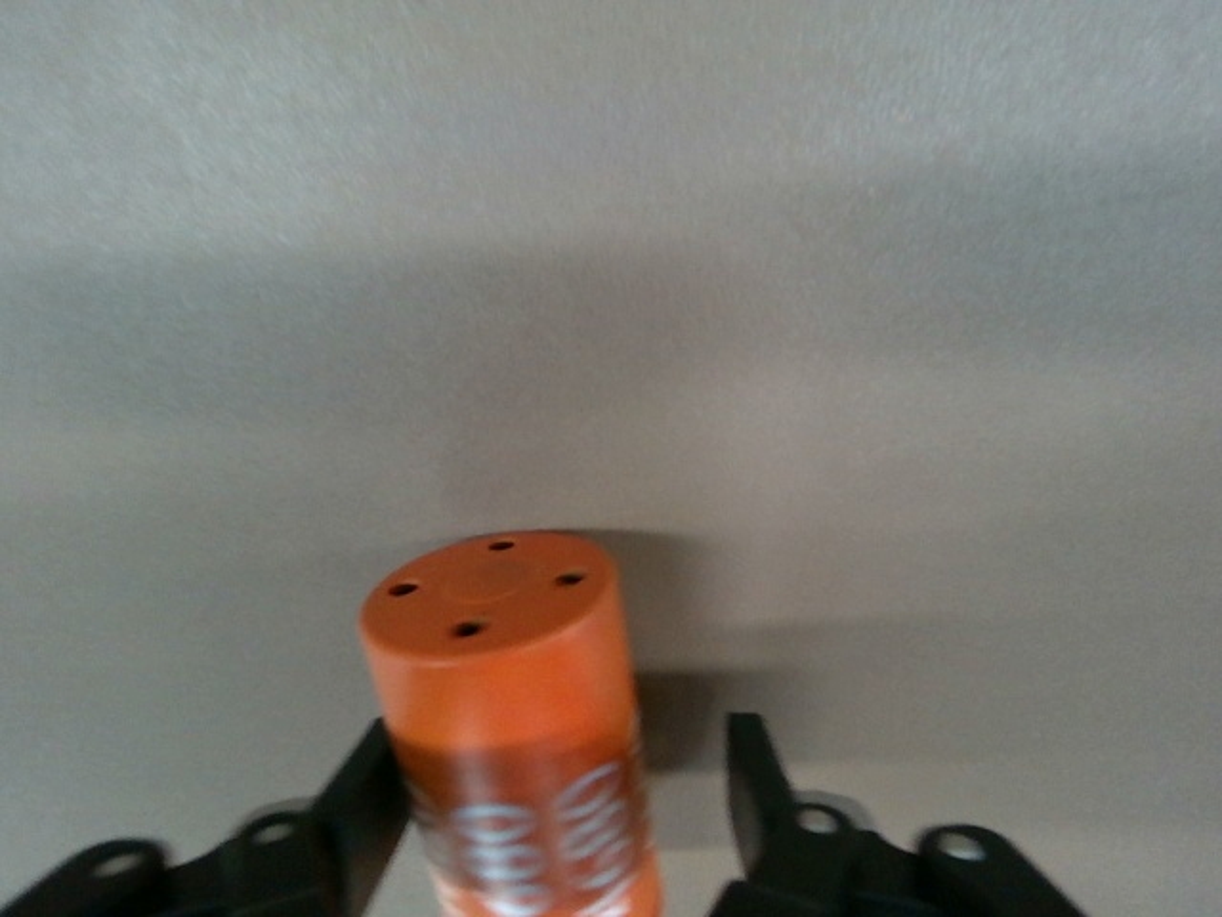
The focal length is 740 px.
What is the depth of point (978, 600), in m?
0.145
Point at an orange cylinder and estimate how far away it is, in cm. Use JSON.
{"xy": [493, 640], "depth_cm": 10.7}
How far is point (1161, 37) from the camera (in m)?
0.110
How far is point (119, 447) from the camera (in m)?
0.147
